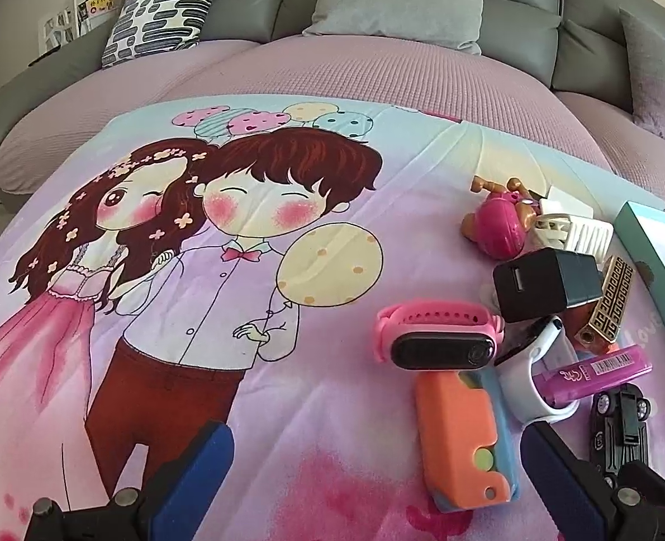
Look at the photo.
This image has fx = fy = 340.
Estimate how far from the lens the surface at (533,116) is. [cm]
41
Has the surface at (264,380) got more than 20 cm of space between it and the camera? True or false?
false
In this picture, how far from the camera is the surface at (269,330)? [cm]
17
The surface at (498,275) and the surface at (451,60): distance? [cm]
58
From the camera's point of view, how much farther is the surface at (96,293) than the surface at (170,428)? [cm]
5
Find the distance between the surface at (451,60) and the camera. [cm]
54
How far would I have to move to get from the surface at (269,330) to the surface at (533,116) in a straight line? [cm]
48
